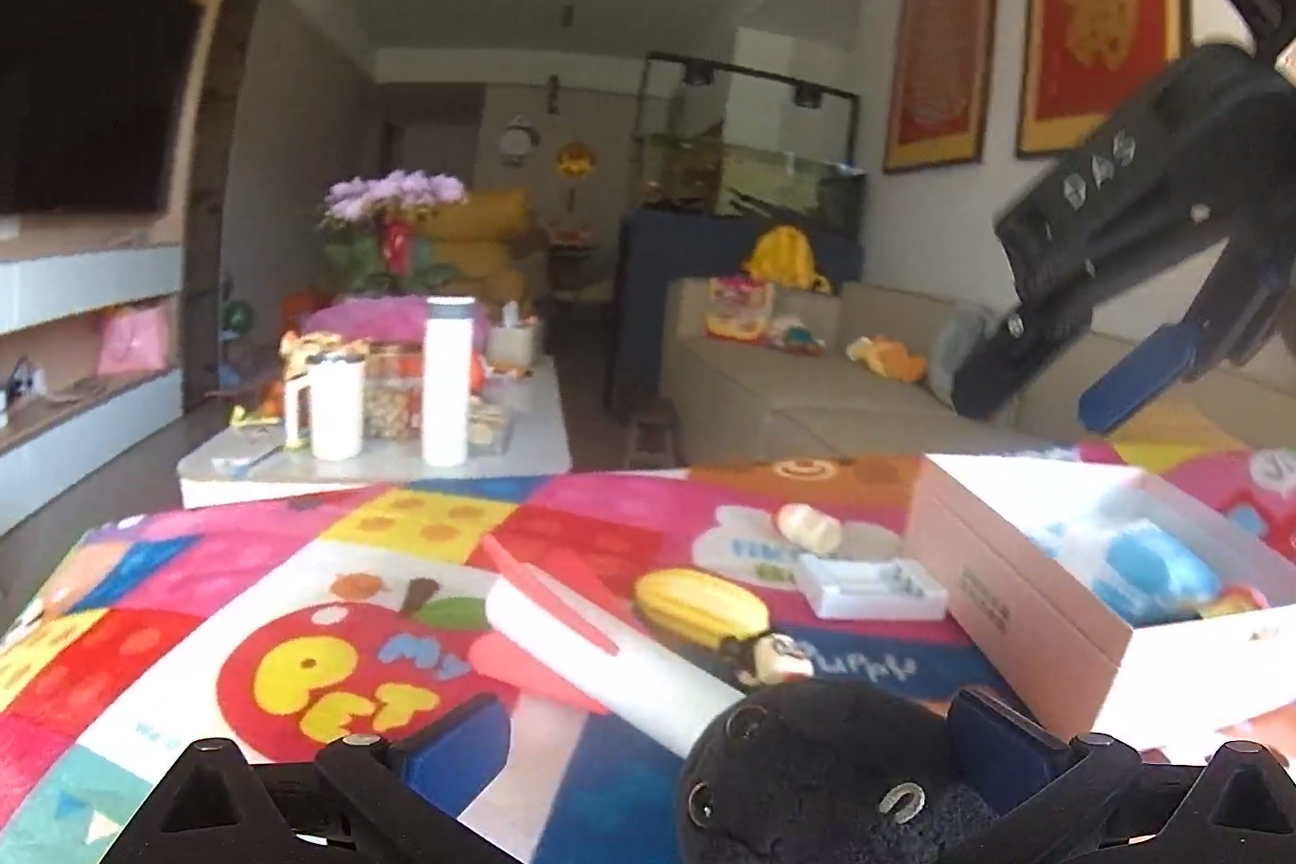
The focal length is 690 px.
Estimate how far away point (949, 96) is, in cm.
204.1
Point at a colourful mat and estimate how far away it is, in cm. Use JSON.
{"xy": [262, 568], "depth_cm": 30.1}
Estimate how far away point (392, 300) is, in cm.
111.5
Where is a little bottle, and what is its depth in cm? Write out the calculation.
Pixel: (808, 528)
Endpoints: (777, 513), (841, 545)
Span in the image = sqrt((841 - 777)^2 + (545 - 513)^2) = 72 px
Real span: about 4.5 cm
Depth = focal length * real span / span in the image = 690 * 4.5 / 72 = 43.1 cm
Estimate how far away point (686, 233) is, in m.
2.461
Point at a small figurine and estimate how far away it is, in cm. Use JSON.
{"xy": [779, 660], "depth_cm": 25.5}
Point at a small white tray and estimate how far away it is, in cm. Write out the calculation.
Pixel: (868, 588)
Endpoints: (797, 585), (947, 593)
Span in the image = sqrt((947 - 797)^2 + (593 - 585)^2) = 150 px
Real span: about 8.1 cm
Depth = focal length * real span / span in the image = 690 * 8.1 / 150 = 37.3 cm
